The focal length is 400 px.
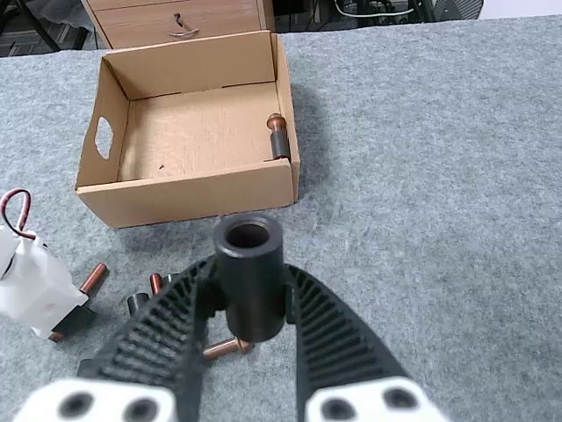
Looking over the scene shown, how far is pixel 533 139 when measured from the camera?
39.5cm

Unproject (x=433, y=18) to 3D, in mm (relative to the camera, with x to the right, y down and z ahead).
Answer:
(520, -620, 1321)

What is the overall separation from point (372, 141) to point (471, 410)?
0.826 feet

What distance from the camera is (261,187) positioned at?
1.157 feet

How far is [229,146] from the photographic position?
0.430m

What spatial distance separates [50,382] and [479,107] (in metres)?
0.480

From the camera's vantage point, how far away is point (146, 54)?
42.8 cm

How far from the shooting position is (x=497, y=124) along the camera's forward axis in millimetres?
409

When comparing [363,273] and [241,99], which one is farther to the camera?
[241,99]

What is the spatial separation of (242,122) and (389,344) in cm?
27.2

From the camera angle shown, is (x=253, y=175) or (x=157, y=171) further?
(x=157, y=171)

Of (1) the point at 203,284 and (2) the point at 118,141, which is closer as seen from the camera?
(1) the point at 203,284

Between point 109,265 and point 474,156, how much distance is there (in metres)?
0.366

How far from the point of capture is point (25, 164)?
45.2 centimetres

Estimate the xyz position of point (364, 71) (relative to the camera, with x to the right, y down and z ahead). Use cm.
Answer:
(10.4, -15.7, 46.7)

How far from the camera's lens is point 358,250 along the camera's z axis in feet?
1.160

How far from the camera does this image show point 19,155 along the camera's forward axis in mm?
460
